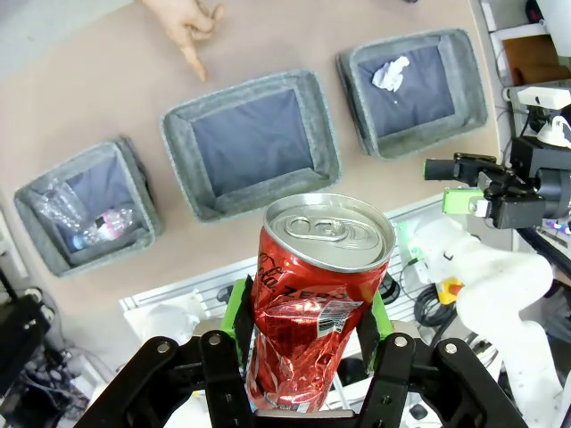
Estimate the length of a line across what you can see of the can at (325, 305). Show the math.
Actual size ≈ 4.7 cm
Endpoints: (252, 295), (368, 311)
Apparent size = √((368 - 252)² + (311 - 295)²) = 117 px
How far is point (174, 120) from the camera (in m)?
0.56
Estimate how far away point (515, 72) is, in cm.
143.6
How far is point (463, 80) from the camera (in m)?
0.60
